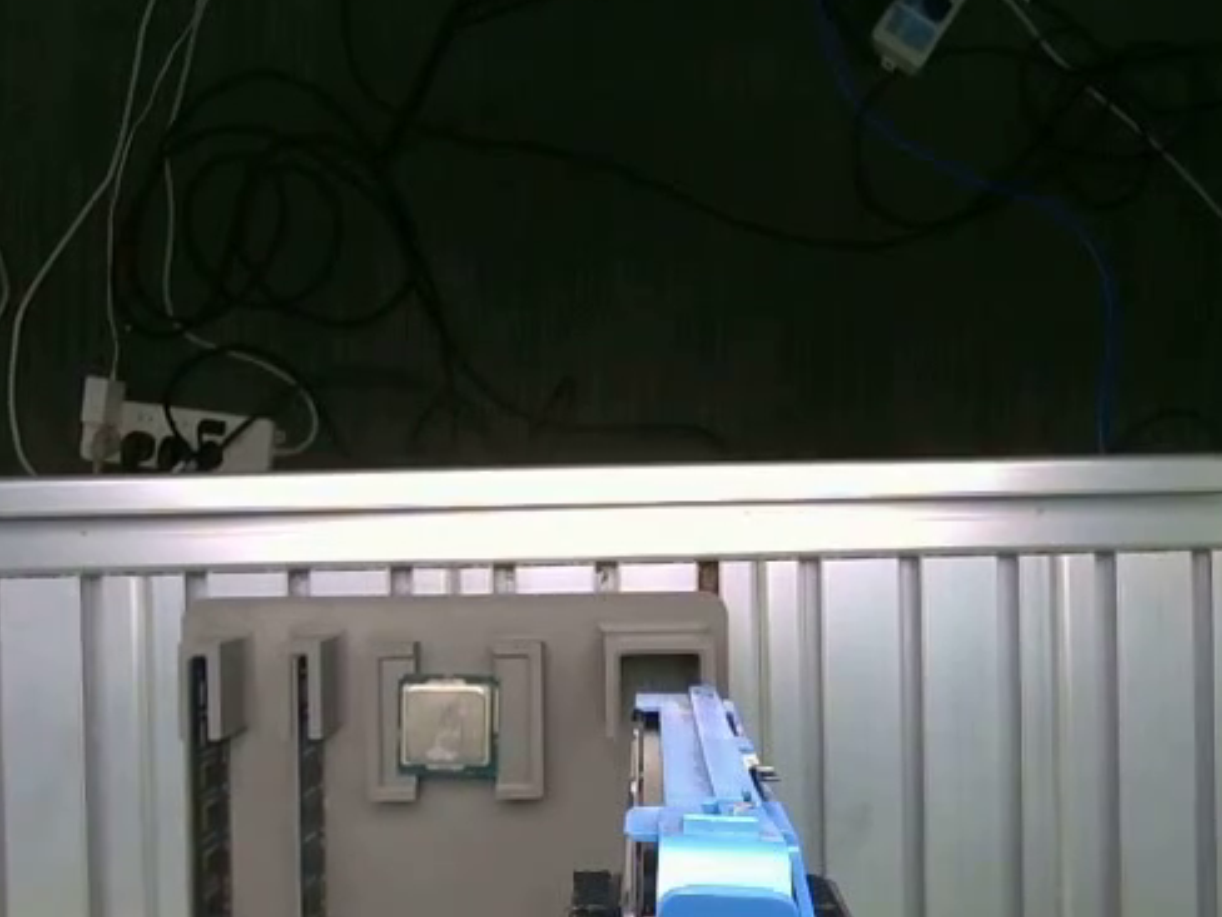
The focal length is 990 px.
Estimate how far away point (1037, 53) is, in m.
1.24
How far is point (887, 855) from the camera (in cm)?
39.3
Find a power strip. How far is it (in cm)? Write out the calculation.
Location: (128, 434)
Edge pixels: (82, 416), (268, 464)
Size in pixels = √((268 − 82)² + (464 − 416)²) = 192 px
Real size ≈ 22.8 cm
Distance = focal length × real size / size in pixels = 990 × 22.8 / 192 = 117.6 cm
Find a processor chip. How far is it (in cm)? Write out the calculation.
Location: (444, 710)
Edge pixels: (446, 677), (446, 772)
Size in pixels = 772 − 677 = 95 px
Real size ≈ 3.5 cm
Distance = focal length × real size / size in pixels = 990 × 3.5 / 95 = 36.5 cm
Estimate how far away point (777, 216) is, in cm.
123.8
